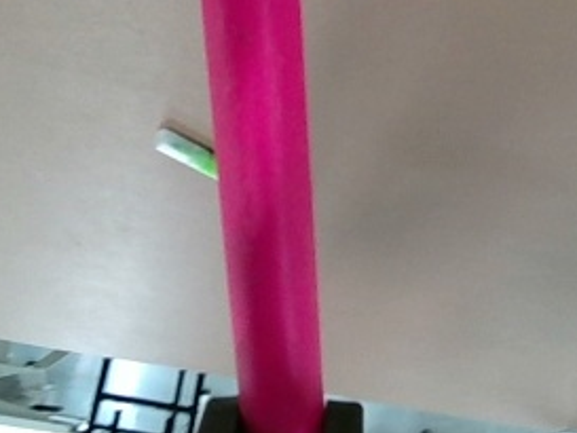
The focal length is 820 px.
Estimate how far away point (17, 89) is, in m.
0.531
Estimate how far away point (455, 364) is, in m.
0.986
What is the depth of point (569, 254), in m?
0.654
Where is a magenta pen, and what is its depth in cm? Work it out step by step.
Location: (250, 153)
Opposite edges: (206, 60), (305, 51)
Size in pixels = √((305 − 206)² + (60 − 51)²) = 99 px
Real size ≈ 1.5 cm
Depth = focal length × real size / size in pixels = 820 × 1.5 / 99 = 12.4 cm
